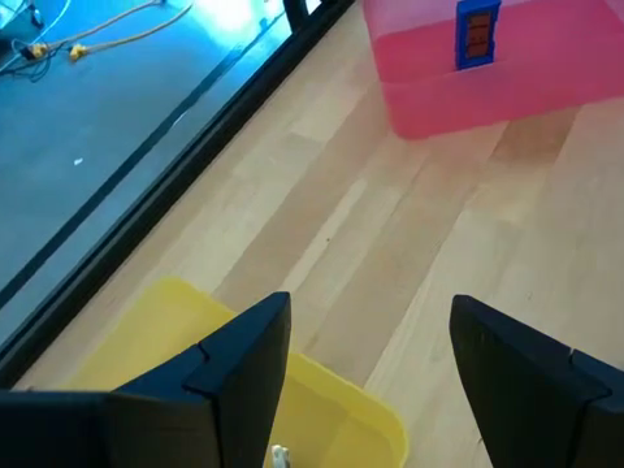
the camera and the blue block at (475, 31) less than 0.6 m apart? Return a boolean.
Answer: true
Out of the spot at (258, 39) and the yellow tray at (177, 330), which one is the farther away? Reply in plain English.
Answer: The spot at (258, 39) is farther.
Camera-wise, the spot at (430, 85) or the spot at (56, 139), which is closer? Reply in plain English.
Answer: The spot at (430, 85) is in front.
